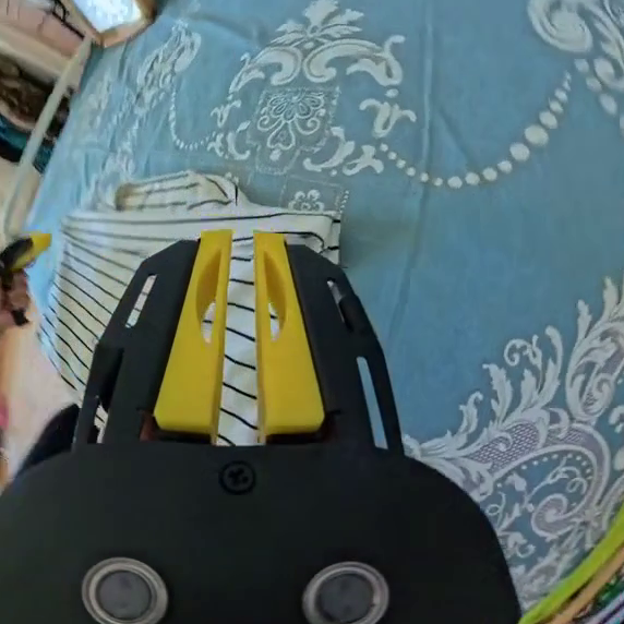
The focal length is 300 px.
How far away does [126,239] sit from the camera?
39.1cm

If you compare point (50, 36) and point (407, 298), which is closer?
point (407, 298)

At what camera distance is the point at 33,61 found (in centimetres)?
90.8

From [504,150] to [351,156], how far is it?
0.459 ft

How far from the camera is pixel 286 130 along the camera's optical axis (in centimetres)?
30.0

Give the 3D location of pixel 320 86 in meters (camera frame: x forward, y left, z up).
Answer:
(0.282, -0.021, 0.247)

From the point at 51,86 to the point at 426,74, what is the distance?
2.458 meters

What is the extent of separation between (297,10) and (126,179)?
1.366 feet

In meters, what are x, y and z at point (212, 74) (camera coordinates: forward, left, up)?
(0.364, 0.144, 0.373)

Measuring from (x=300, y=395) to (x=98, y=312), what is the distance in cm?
47.0

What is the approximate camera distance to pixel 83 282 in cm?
44.6

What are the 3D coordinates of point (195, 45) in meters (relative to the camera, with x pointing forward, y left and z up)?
(0.392, 0.196, 0.495)

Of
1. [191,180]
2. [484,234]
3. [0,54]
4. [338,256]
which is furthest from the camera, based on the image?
[0,54]

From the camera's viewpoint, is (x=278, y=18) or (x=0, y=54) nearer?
(x=278, y=18)

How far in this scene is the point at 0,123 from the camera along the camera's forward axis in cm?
107.9

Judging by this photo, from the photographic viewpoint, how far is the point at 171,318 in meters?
0.076

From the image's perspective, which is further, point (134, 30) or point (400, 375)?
point (134, 30)

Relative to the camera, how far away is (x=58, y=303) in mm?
481

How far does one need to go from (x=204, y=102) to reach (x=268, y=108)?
14.2 cm

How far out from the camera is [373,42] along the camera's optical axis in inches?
9.87

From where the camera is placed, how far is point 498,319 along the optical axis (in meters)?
0.210

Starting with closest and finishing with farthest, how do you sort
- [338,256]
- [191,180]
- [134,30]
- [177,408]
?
[177,408] < [338,256] < [191,180] < [134,30]

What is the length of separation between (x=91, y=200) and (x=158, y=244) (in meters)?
0.322
